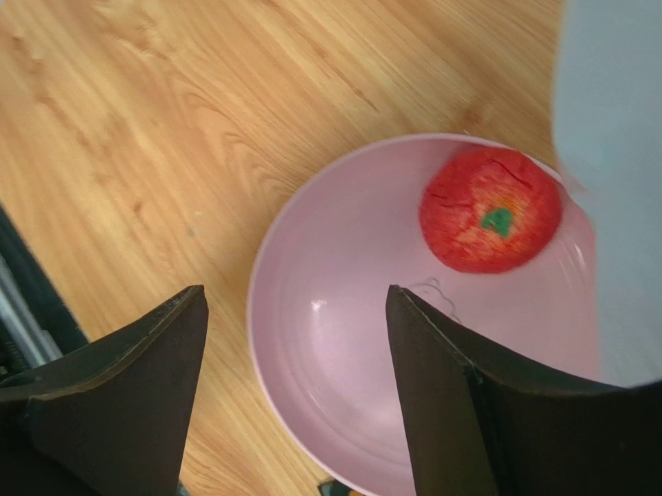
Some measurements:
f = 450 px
- Measure pixel (x=136, y=172) to the pink plate near (x=347, y=310), straight line.
[A] 50.0 cm [B] 29.7 cm [C] 17.6 cm
- C
- What distance is there between pixel (x=599, y=145) and pixel (x=550, y=363)?
[A] 1.4 cm [B] 2.9 cm [C] 12.4 cm [D] 6.0 cm
- C
- What's the distance from my viewpoint to the pink plate near (x=347, y=310)?
[A] 44.5 cm [B] 27.0 cm [C] 73.5 cm
- B
- Which is further into the scene, pixel (x=352, y=226) or pixel (x=99, y=38)?
[A] pixel (x=352, y=226) [B] pixel (x=99, y=38)
- B
- What depth would a depth sensor at the camera report for pixel (x=185, y=367)?
[A] 5.4 cm [B] 3.7 cm [C] 8.1 cm [D] 12.1 cm
- D
